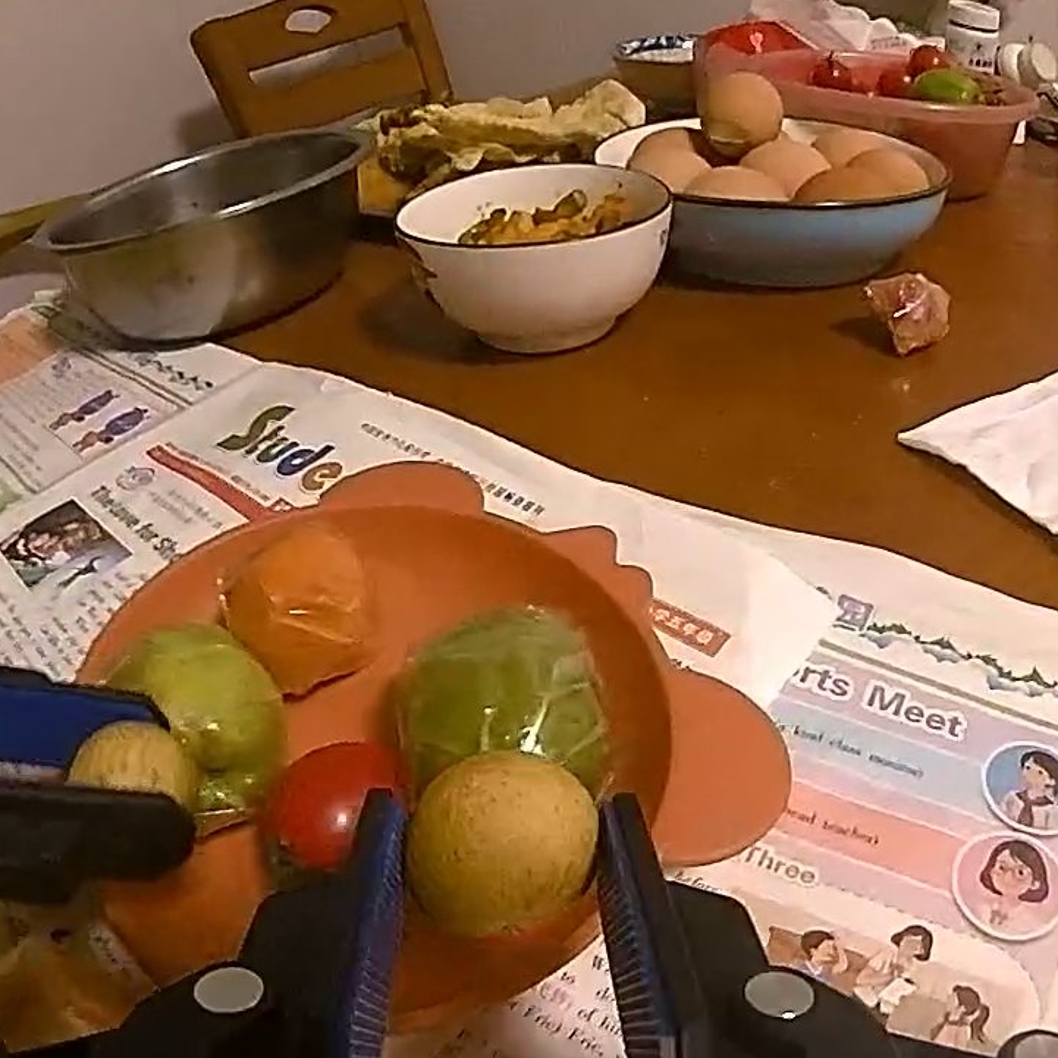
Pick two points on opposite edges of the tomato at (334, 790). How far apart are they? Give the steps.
Real size: about 3.2 cm
Edge pixels: (278, 860), (375, 742)
Apparent size = sqrt((375 - 278)^2 + (860 - 742)^2) = 153 px
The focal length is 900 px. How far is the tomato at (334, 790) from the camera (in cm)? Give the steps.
Distance from the camera = focal length * real size / apparent size = 900 * 3.2 / 153 = 18.8 cm
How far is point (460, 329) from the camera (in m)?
0.393
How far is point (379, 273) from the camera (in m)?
0.461
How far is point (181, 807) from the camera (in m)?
0.142
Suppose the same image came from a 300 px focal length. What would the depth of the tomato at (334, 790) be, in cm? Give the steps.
Distance from the camera = focal length * real size / apparent size = 300 * 3.2 / 153 = 6.3 cm
